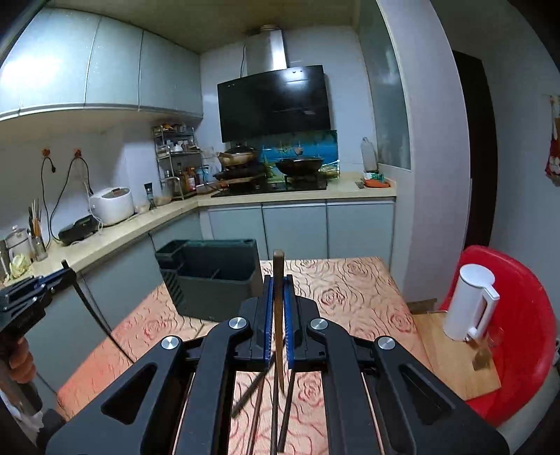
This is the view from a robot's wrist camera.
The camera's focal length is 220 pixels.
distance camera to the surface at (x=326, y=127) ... 1.38 metres
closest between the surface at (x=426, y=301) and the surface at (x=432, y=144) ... the surface at (x=432, y=144)
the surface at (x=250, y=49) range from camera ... 1.28 metres
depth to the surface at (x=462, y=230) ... 0.73 metres
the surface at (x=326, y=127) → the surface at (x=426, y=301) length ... 1.28 metres
